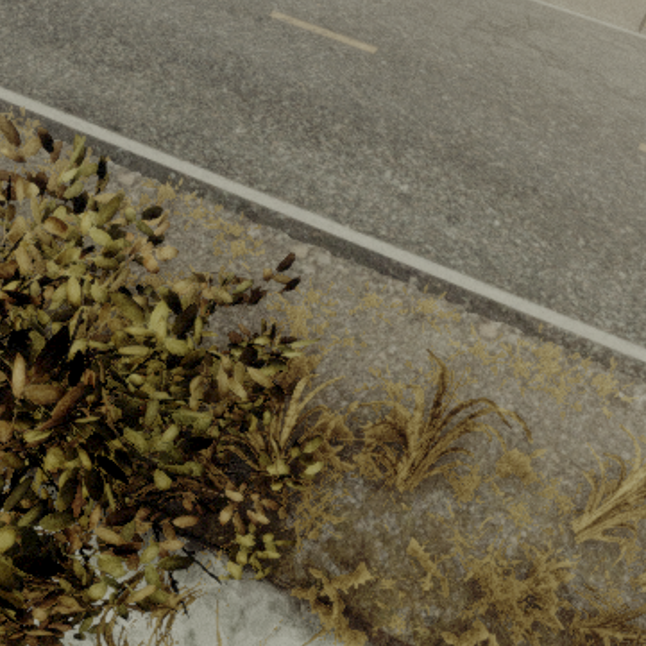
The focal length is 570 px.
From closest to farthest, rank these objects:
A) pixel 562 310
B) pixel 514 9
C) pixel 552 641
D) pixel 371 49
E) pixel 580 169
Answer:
pixel 552 641, pixel 562 310, pixel 580 169, pixel 371 49, pixel 514 9

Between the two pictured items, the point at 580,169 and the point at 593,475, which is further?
the point at 580,169

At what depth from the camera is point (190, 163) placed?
7.38m

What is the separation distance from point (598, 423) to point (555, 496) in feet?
3.38

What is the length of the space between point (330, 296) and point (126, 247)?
2724mm

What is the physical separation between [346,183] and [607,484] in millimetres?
4563

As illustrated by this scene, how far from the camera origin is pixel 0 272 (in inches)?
94.1

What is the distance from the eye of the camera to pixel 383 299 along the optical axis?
6.49 metres

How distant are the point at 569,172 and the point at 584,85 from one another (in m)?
2.28

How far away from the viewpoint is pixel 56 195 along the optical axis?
389 centimetres

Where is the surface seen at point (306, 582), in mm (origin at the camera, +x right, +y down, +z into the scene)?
(-135, 2233, 4675)

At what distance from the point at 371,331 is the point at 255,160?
9.25ft

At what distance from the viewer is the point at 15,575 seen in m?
2.36

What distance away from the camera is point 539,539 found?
488 centimetres

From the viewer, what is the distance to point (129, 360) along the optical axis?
9.22 feet

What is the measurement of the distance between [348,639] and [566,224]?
5484 millimetres

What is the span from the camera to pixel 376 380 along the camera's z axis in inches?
229

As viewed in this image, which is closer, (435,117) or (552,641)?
(552,641)

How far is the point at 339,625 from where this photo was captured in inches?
172

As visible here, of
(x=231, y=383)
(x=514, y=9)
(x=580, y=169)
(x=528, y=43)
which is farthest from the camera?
(x=514, y=9)

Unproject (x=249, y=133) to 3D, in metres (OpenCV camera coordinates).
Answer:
(-0.92, -2.38, 7.77)

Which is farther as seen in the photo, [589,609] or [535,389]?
[535,389]

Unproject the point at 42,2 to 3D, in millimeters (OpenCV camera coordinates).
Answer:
(-4055, -4565, 9138)
